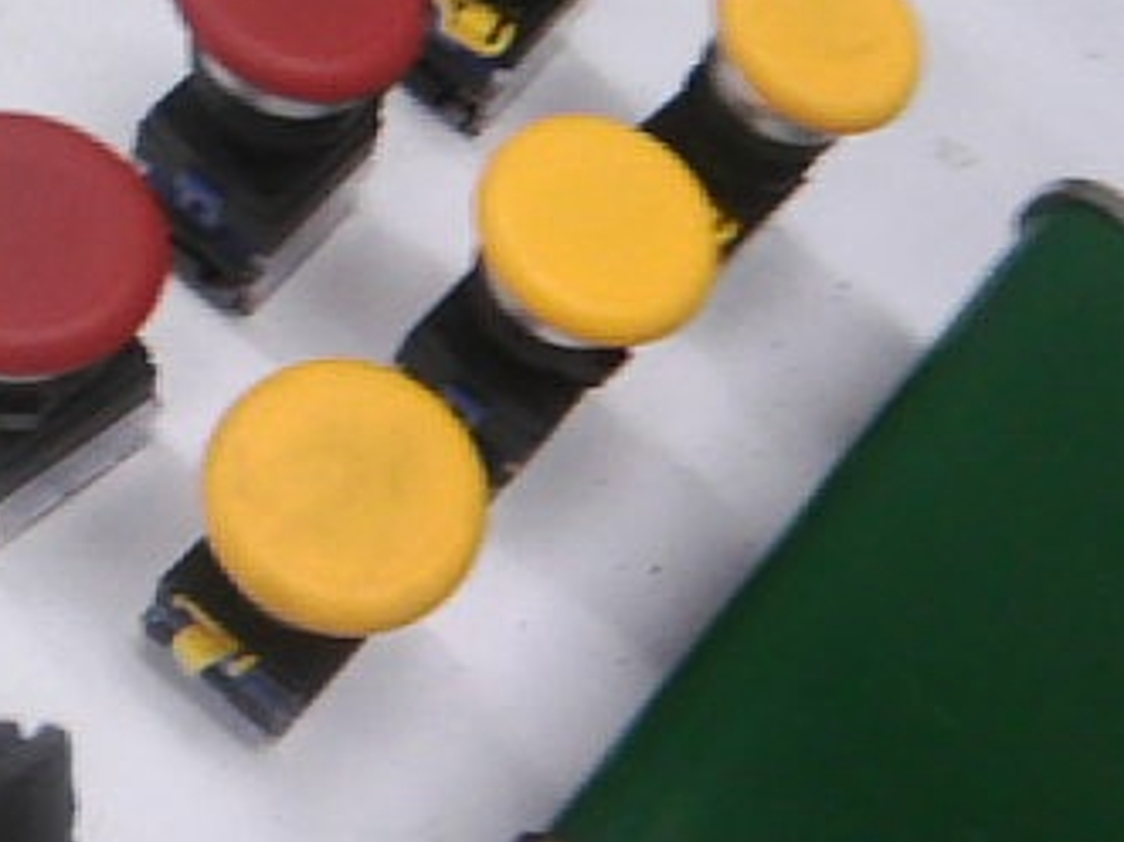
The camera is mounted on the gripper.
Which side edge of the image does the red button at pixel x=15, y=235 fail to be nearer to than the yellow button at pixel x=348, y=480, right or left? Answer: Right.
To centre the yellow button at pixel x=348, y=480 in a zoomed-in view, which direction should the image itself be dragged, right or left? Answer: Right.
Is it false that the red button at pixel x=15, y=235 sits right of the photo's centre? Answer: Yes.
